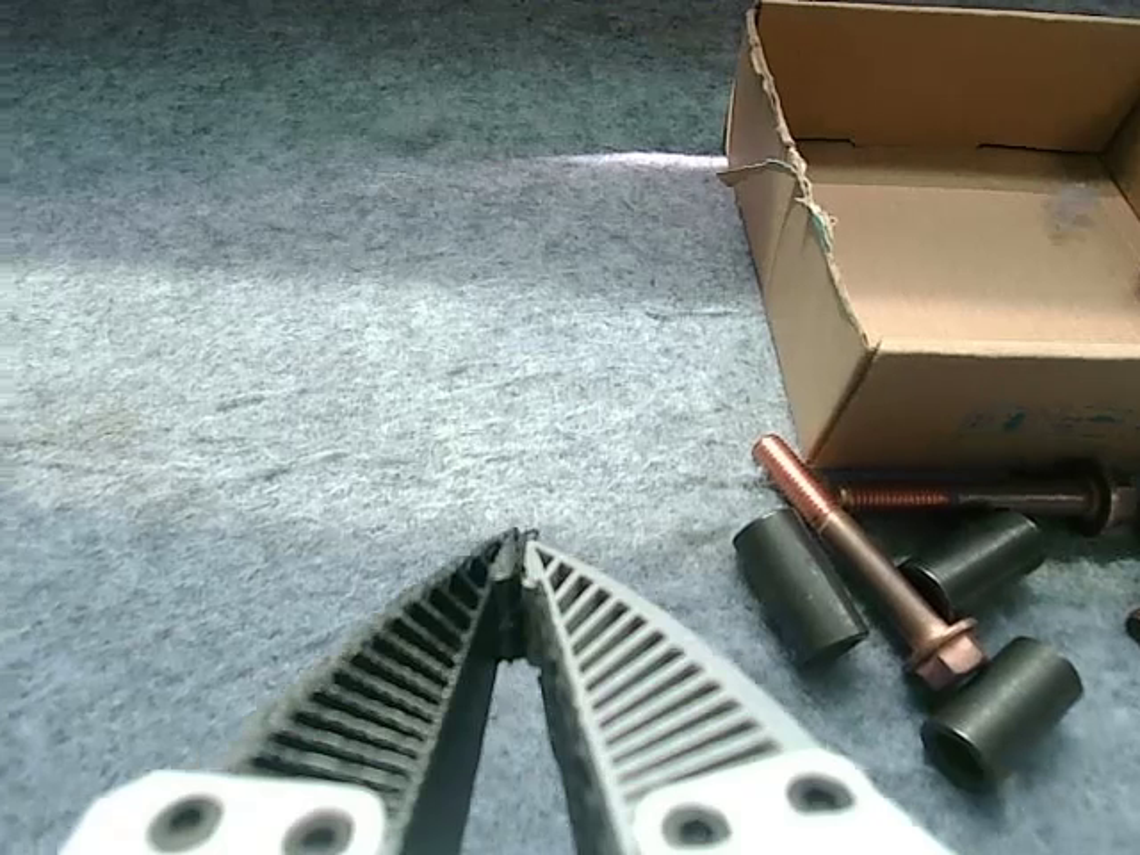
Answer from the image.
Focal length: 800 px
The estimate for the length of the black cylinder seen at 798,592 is 1.4 in.
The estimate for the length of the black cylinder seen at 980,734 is 1.4 in.
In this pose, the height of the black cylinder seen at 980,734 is 0.6 in.
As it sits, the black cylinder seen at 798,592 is 0.6 in tall.
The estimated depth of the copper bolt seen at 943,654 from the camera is 7.1 in.
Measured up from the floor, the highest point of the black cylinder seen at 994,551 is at 0.6 in.
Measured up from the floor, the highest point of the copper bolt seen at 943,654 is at 0.6 in.
